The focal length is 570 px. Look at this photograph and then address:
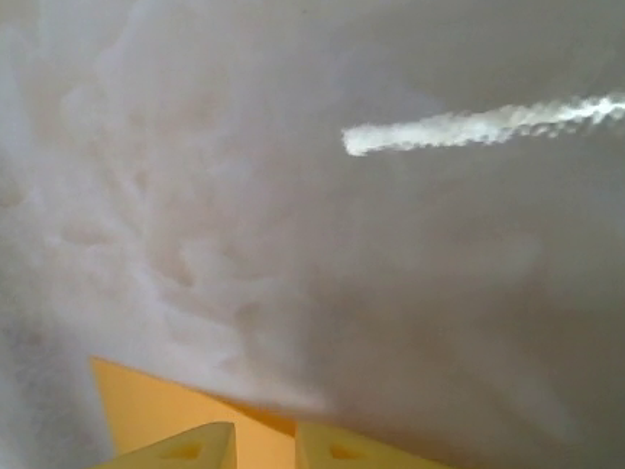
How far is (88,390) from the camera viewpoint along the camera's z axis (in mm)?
157

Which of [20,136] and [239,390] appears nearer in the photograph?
[239,390]

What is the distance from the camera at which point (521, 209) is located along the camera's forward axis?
0.07 metres

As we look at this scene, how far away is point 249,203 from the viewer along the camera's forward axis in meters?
0.10

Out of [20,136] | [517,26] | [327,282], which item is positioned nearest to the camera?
[517,26]

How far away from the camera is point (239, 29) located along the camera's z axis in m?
0.09

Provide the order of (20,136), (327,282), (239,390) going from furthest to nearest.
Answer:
(20,136) → (239,390) → (327,282)

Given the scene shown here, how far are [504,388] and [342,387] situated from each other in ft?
0.09

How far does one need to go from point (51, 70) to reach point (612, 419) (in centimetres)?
12.2

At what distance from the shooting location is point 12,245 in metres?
0.16

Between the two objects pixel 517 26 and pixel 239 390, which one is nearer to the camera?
pixel 517 26

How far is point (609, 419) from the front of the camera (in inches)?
2.75

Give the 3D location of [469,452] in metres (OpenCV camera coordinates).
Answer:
(0.022, 0.031, 0.083)

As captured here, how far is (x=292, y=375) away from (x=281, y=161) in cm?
3.9

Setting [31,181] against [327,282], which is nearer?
[327,282]

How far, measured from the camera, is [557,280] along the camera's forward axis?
6.9cm

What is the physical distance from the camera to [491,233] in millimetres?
72

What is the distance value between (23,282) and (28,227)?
2.2 cm

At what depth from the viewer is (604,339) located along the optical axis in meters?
0.07

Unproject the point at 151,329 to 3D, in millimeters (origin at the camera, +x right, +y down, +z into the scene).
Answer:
(-37, 22, 127)

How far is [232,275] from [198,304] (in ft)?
0.04

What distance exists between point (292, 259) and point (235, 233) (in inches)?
0.52

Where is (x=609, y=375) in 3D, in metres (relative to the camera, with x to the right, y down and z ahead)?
(0.034, 0.016, 0.068)
